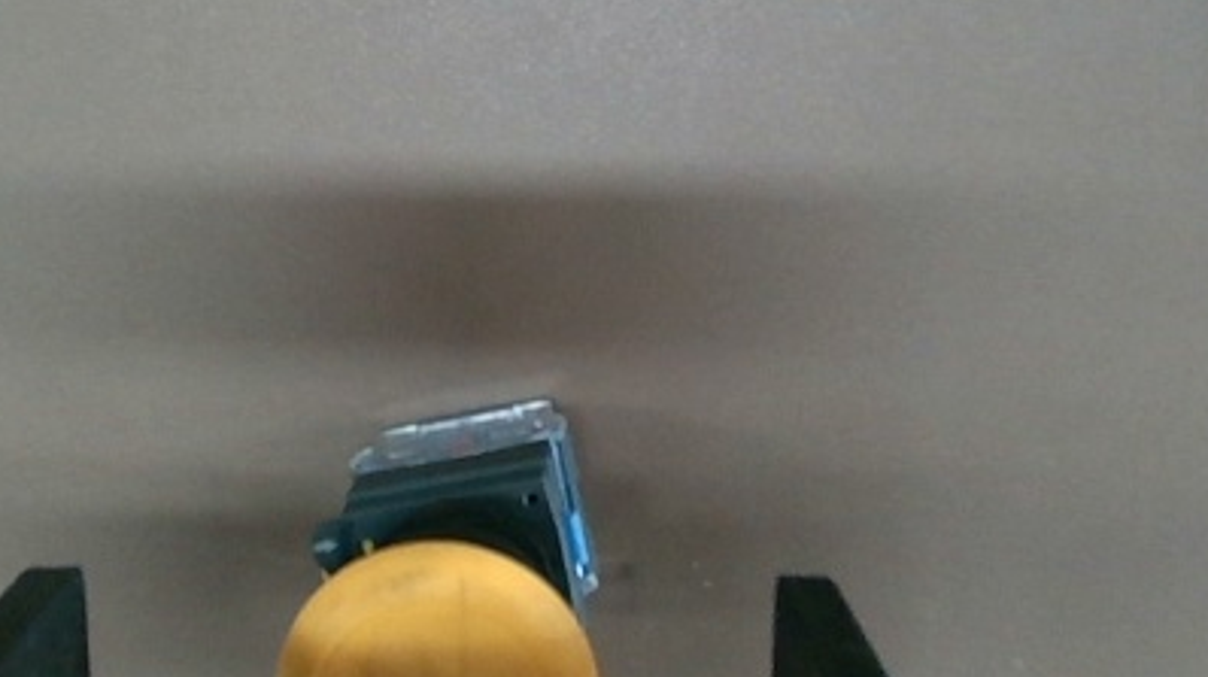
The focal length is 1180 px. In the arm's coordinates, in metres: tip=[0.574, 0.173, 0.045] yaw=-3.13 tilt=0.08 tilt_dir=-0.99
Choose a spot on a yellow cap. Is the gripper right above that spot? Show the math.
Yellow cap: pixel (435, 675)
Going straight down, the gripper lands at: (443, 605)
Offset right in the image ≈ 0.003 m
Offset up in the image ≈ 0.006 m (as if seen from straight overhead; perspective puts the point's pixel below the landing spot)
Image right, in the arm's axes = (cos(yaw), sin(yaw)) = (cos(-3.13), sin(-3.13)) = (-1.000, -0.012)
Image up, in the arm's axes = (-sin(yaw), cos(yaw)) = (0.012, -1.000)
Move = offset right × image right + offset up × image up = 0.003 × (-1.000, -0.012) + 0.006 × (0.012, -1.000) = (-0.003, -0.006) m
Goal = tip + move = (0.574, 0.173) + (-0.003, -0.006) = (0.571, 0.167) m
Distance to move = √((-0.003)² + (-0.006)²) = 0.007 m
Lined up (within 0.02 m)? 0.007 < 0.02, so yes
